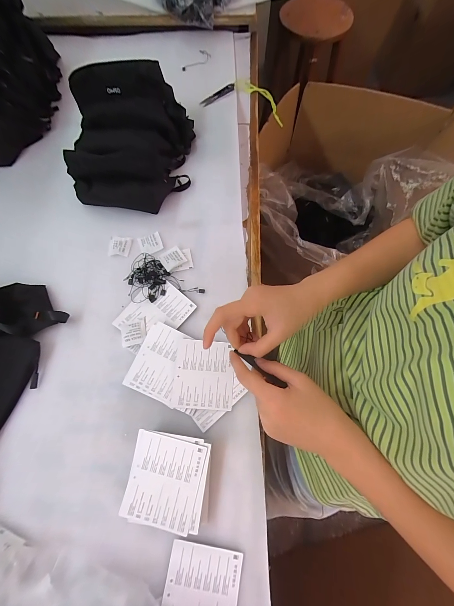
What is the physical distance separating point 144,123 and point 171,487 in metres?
0.588

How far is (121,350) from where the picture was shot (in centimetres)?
40.3

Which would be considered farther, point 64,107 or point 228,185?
point 64,107

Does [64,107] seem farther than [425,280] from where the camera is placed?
Yes

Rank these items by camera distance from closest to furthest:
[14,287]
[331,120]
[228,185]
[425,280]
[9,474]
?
[425,280]
[9,474]
[14,287]
[228,185]
[331,120]

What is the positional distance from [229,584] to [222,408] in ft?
0.658

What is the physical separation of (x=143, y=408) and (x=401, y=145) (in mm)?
1335

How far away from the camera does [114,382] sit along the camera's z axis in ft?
1.267

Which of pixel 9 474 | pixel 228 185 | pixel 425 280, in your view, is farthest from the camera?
pixel 228 185

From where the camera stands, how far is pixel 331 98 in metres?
0.855

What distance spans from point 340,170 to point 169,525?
134.3 centimetres

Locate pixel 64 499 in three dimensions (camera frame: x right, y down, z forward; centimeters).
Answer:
(-22.5, 27.1, 34.2)

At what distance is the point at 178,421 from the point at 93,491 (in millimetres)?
144

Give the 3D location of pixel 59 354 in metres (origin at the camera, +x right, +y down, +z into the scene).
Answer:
(-0.272, 0.083, 0.401)

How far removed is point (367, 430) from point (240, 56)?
87.3cm

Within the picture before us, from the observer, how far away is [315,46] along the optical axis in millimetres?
1024

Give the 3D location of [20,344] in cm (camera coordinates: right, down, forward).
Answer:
(-32.1, 6.5, 38.5)

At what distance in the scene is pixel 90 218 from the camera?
480 mm

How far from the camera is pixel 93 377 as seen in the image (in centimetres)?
39.0

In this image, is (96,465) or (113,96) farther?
(113,96)

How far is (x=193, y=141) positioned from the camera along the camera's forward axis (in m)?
0.526

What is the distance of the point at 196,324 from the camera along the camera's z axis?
0.412m

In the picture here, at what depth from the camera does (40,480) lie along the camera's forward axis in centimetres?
34.9
